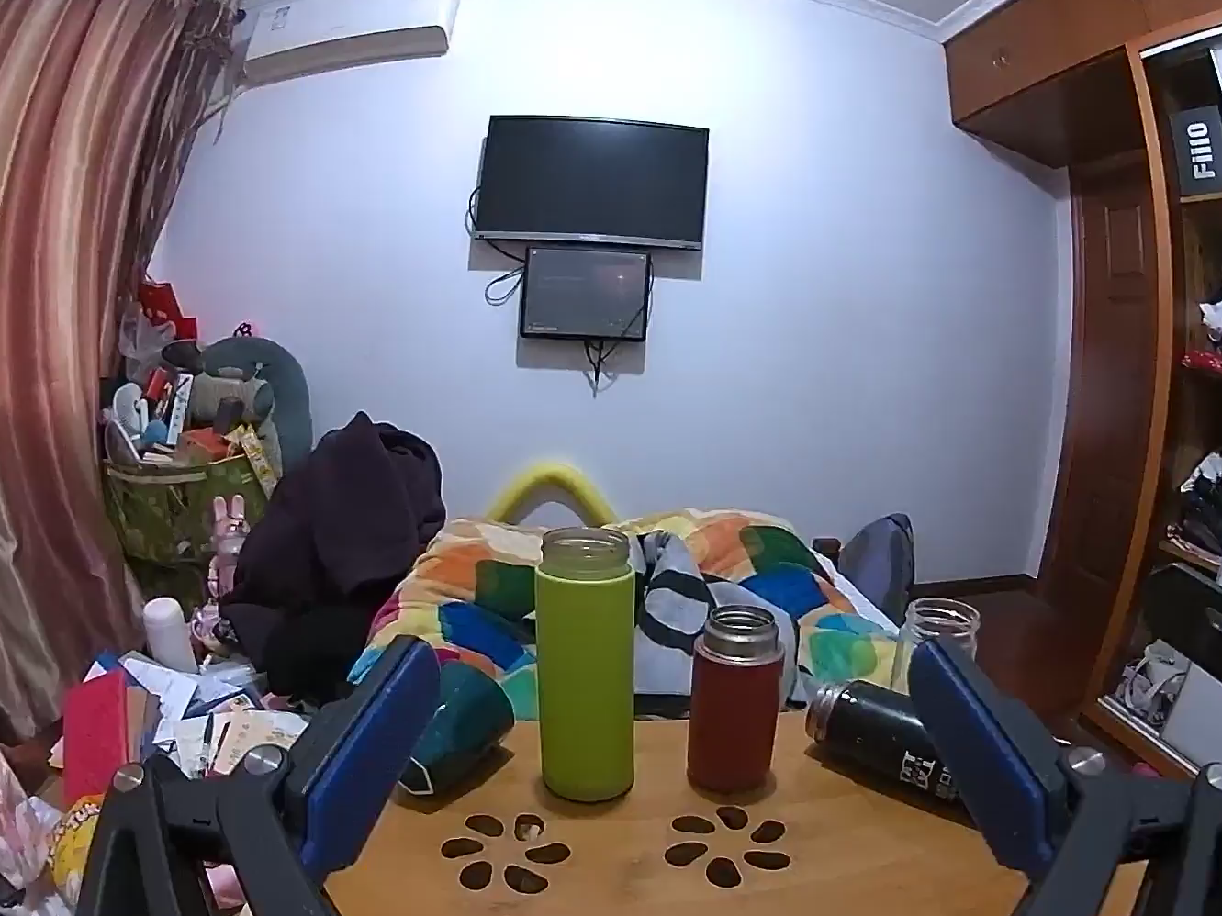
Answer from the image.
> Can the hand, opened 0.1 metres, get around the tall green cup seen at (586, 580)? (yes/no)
yes
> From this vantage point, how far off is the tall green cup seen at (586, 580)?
approx. 314 millimetres
